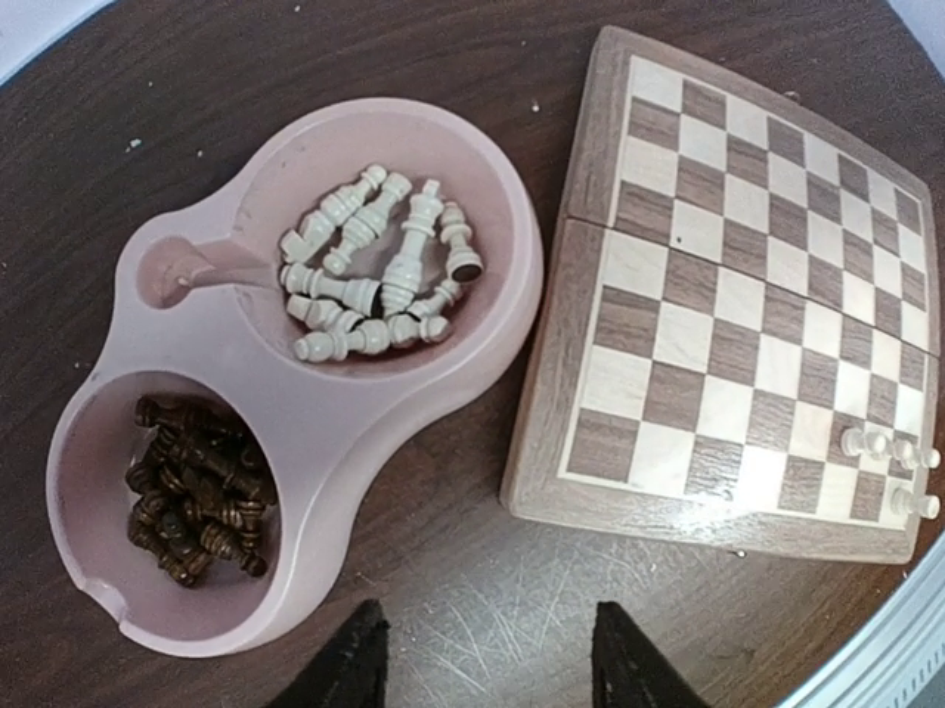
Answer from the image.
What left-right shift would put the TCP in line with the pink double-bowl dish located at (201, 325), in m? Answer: Close to 0.121 m to the left.
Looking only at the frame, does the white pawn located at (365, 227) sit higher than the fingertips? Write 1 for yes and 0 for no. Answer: 1.
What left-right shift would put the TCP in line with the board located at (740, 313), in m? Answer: Close to 0.129 m to the right.
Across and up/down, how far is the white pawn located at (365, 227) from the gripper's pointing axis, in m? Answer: It's 0.059 m to the left and 0.055 m up.
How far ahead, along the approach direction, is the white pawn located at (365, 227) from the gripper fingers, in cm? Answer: 16.5 cm.
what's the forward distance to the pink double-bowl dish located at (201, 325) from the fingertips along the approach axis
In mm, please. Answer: Looks like 111 mm.
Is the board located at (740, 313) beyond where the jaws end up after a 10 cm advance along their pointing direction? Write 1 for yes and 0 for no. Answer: 1
